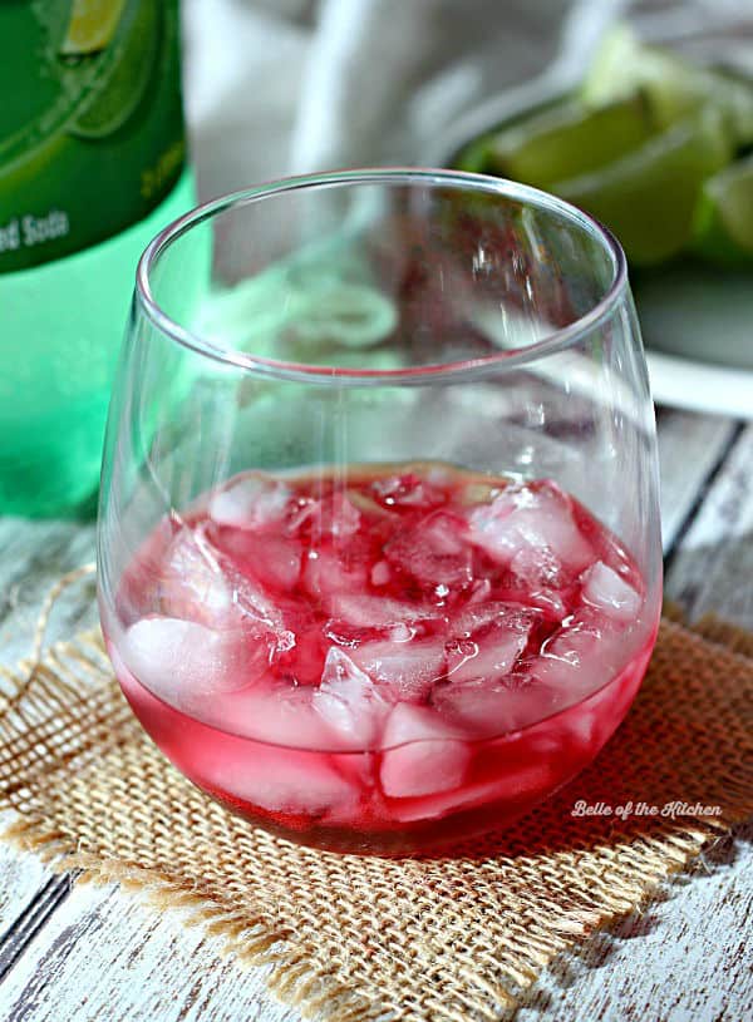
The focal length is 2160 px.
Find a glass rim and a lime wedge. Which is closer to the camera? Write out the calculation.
Glass rim: pixel (383, 374), depth ≈ 32.1 cm
Lime wedge: pixel (564, 141), depth ≈ 58.5 cm
Comparison: 32.1 < 58.5
Answer: glass rim
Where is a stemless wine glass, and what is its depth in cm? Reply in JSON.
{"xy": [380, 505], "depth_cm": 38.7}
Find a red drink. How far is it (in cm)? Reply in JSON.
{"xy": [380, 648], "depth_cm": 34.5}
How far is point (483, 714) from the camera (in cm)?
34.1
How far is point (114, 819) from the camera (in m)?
0.380
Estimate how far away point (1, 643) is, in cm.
43.3
